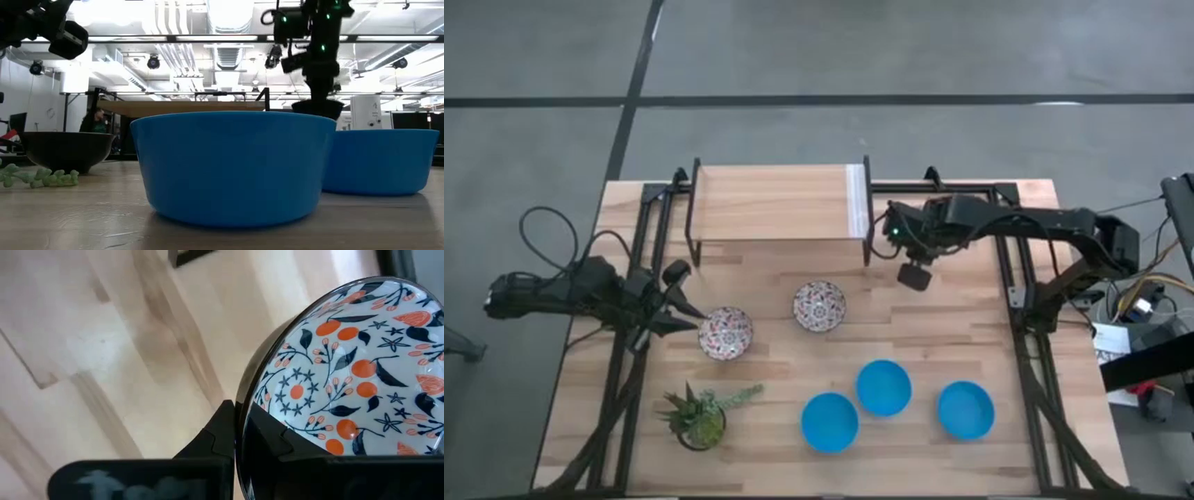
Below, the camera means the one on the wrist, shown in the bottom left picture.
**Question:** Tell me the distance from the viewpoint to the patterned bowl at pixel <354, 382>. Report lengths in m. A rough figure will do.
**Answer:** 0.15m

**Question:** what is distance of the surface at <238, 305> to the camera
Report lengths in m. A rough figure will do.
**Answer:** 0.22m

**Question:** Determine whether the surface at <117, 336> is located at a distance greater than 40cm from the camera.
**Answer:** No

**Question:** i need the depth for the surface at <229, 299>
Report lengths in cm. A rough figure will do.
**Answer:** 22cm

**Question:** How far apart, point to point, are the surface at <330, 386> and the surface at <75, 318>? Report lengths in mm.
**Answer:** 206mm

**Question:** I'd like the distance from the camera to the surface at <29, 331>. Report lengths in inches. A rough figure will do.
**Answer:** 7in

